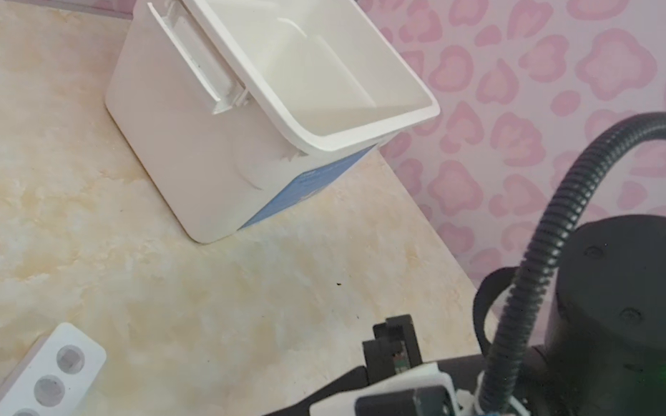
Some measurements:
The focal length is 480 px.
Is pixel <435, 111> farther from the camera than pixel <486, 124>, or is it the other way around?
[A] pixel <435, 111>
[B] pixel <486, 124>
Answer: B
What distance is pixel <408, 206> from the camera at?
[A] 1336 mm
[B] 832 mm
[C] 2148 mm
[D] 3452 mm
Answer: B
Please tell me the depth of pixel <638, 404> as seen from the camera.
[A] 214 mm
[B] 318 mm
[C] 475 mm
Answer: A
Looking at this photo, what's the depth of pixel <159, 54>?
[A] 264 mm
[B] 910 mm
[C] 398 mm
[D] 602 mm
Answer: C
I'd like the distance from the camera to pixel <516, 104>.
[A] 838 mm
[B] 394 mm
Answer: A
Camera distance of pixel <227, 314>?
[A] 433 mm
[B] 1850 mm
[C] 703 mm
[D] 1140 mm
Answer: A
